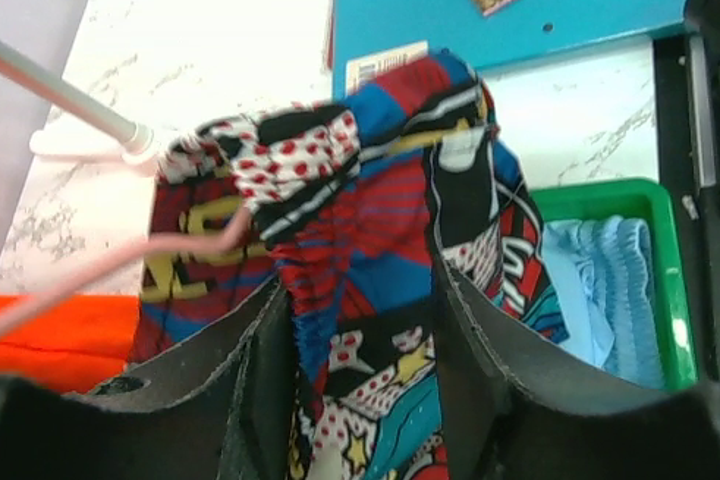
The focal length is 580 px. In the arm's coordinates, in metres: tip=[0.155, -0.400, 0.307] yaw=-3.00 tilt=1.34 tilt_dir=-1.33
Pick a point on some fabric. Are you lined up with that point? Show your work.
Fabric: at (76, 347)
Where the gripper would land if lowered straight down: (379, 283)
Offset right in the picture ≈ -0.238 m
Offset up in the picture ≈ 0.020 m (as if seen from straight overhead; perspective puts the point's pixel below the landing spot)
Picture right, in the arm's axes = (cos(yaw), sin(yaw)) = (cos(-3.00), sin(-3.00)) = (-0.990, -0.141)
Picture up, in the arm's axes = (-sin(yaw), cos(yaw)) = (0.141, -0.990)
Move = offset right × picture right + offset up × picture up = -0.238 × (-0.990, -0.141) + 0.020 × (0.141, -0.990) = (0.238, 0.014) m
Goal = tip + move = (0.155, -0.400) + (0.238, 0.014) = (0.393, -0.386) m
Length of the move = √(0.238² + 0.014²) = 0.238 m
Lined up (within 0.02 m)? 0.238 ≥ 0.02, so no
